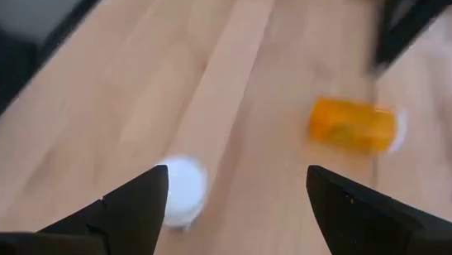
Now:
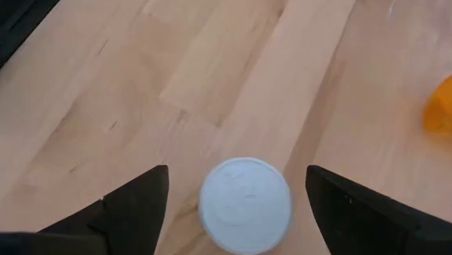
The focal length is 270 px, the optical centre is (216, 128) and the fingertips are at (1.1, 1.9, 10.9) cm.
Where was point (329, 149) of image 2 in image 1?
[247, 157]
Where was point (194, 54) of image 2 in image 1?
[143, 103]
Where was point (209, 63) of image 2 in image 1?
[154, 109]
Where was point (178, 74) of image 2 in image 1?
[132, 119]
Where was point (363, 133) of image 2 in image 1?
[271, 144]
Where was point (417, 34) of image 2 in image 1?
[300, 75]
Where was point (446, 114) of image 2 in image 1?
[323, 125]
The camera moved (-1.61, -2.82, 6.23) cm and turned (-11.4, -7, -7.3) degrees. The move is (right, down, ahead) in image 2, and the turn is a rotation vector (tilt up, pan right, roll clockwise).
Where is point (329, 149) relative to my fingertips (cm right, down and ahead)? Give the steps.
In image 1: (247, 157)
Lens distortion: small
Without the rotation = (247, 157) rotated by (11.4, 7, 7.3) degrees = (280, 109)
Parallax in x = 280 - 329 = -49 px
Pixels from centre = 280 - 216 = 64 px
Depth = (focal length · move right - pixels from centre · move ahead) / parallax = (270 · (-1.61) - 64 · 6.23) / (-49) = (-434.7 - 398.72) / (-49) = -833.42 / (-49) = 17.0 cm
Right of the camera = (x - centre x) · depth / focal length = (329 - 216) · 17.0 / 270 = 7.1 cm
Down from the camera = (y - centre y) · depth / focal length = (149 - 128) · 17.0 / 270 = 1.3 cm
From the fingertips = (right, down, depth) - fingertips = (7.1, 1.3, 17.0) - (1.1, 1.9, 10.9) = (6.0, -0.6, 6.1) cm
Would closing now pinch that exact spot? no
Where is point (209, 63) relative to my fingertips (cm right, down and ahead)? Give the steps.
In image 1: (154, 109)
Lens distortion: small
Without the rotation = (154, 109) rotated by (11.4, 7, 7.3) degrees = (193, 49)
Parallax in x = 193 - 209 = -16 px
Pixels from centre = 193 - 216 = -23 px
Depth = (focal length · move right - pixels from centre · move ahead) / parallax = (270 · (-1.61) - (-23) · 6.23) / (-16) = (-434.7 - (-143.29)) / (-16) = -291.41 / (-16) = 18.2 cm
Right of the camera = (x - centre x) · depth / focal length = (209 - 216) · 18.2 / 270 = -0.5 cm
Down from the camera = (y - centre y) · depth / focal length = (63 - 128) · 18.2 / 270 = -4.4 cm
From the fingertips = (right, down, depth) - fingertips = (-0.5, -4.4, 18.2) - (1.1, 1.9, 10.9) = (-1.6, -6.3, 7.3) cm
Would closing now pinch that exact spot? no
